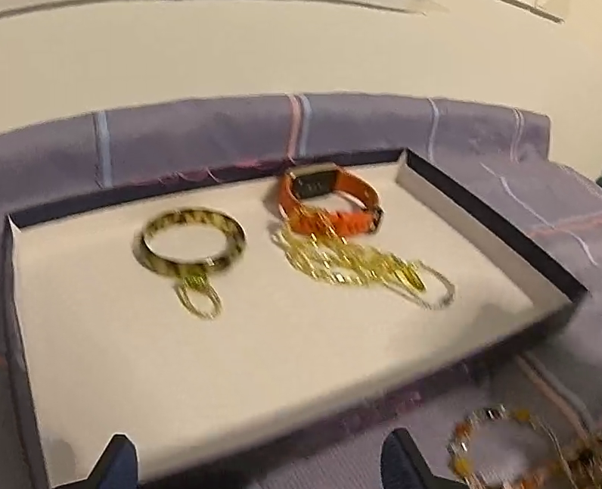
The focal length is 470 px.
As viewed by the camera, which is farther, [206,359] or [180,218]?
[180,218]

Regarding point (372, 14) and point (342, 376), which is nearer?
point (342, 376)

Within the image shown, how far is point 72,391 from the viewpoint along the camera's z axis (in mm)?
174

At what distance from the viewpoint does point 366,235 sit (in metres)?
0.304

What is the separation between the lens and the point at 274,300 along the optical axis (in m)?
0.240

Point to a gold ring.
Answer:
[200,299]

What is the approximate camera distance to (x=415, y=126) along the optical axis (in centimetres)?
47.1

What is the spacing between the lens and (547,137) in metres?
0.602

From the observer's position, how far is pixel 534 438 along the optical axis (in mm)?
189

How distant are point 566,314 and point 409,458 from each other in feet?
0.643

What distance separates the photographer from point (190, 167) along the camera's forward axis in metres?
0.370

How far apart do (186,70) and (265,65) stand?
0.233 ft

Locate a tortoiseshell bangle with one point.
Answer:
(191, 248)

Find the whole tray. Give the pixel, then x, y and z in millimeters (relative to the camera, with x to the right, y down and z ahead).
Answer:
(480, 207), at (128, -30, 315)

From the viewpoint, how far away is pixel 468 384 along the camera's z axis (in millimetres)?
210

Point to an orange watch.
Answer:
(327,201)

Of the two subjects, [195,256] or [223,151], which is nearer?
[195,256]

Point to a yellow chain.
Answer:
(353, 263)

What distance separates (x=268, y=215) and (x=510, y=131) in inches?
16.25

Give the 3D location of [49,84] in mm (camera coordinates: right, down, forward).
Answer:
(-184, -129, 300)

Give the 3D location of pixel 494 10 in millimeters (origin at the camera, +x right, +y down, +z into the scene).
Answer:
(230, -284, 466)

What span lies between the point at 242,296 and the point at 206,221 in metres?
0.071
